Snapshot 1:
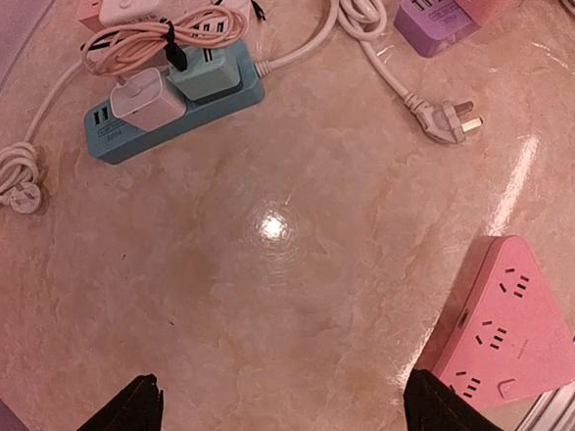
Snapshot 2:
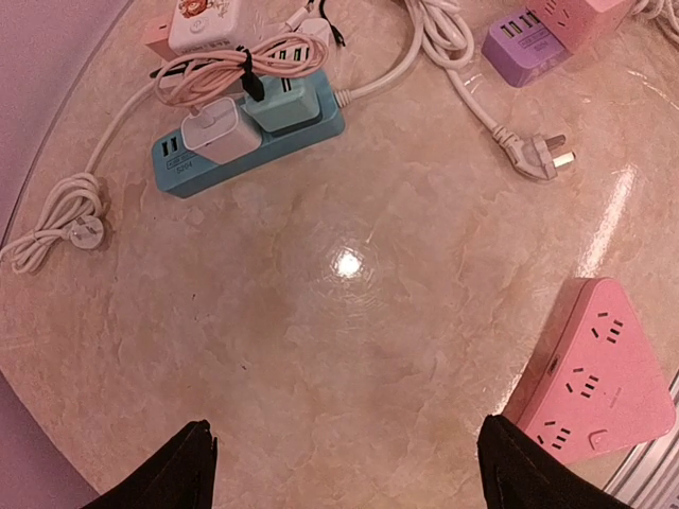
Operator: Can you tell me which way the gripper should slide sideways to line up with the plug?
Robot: right
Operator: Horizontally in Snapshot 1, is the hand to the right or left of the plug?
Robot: left
